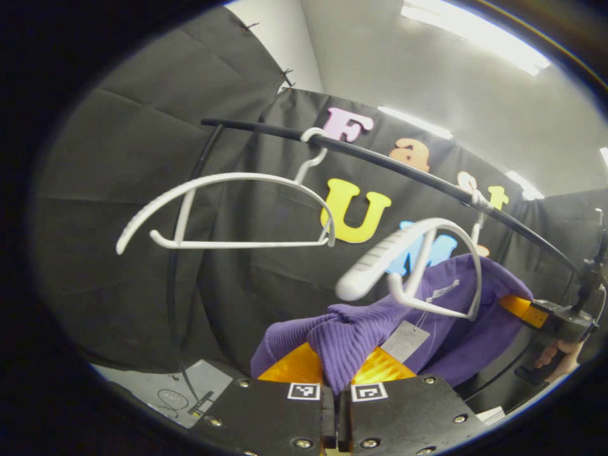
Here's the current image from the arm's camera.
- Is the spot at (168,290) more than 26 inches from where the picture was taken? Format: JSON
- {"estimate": false}
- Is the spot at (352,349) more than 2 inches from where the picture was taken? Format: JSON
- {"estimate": true}
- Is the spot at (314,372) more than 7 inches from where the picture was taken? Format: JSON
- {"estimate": false}
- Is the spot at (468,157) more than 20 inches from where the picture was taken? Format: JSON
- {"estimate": true}
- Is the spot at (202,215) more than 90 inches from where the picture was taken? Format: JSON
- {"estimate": false}
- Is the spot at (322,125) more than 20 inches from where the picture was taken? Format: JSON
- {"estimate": true}
